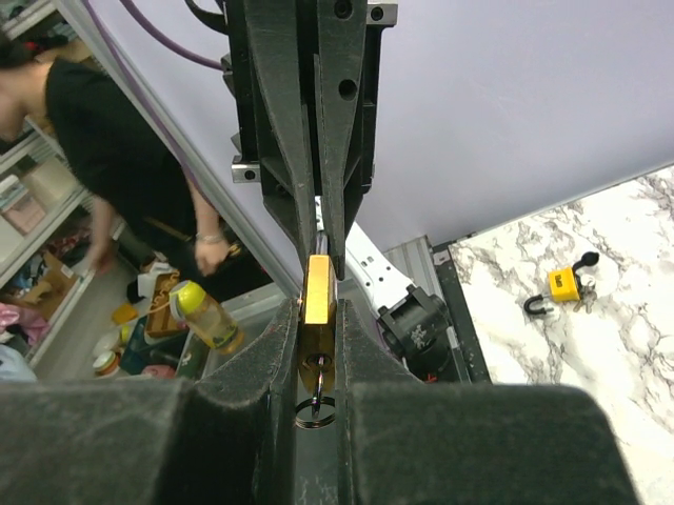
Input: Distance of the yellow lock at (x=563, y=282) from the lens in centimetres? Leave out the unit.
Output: 58.7
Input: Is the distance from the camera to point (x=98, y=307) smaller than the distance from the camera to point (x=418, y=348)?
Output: No.
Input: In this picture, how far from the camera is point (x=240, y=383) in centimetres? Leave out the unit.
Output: 7.8
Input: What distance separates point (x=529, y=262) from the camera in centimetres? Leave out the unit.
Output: 67.5
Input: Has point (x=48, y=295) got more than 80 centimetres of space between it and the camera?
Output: Yes.
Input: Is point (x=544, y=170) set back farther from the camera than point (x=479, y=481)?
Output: Yes.
